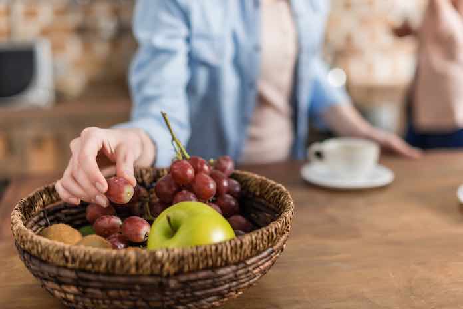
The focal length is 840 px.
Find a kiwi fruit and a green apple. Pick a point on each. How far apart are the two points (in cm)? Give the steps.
Kiwi fruit: pixel (61, 234), depth ≈ 87.0 cm
Green apple: pixel (188, 227), depth ≈ 81.1 cm
Difference across the image ≈ 13.5 cm
Depth difference = 87.0 − 81.1 = 5.9 cm
Straight-line distance = √(difference across the image² + depth difference²) = √(13.5² + 5.9²) = 14.7 cm
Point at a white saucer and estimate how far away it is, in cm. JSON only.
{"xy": [346, 184], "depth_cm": 119.9}
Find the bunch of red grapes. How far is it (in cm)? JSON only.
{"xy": [167, 196], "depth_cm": 92.4}
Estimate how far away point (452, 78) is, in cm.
167.9
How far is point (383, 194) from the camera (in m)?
1.173
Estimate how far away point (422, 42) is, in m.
1.713
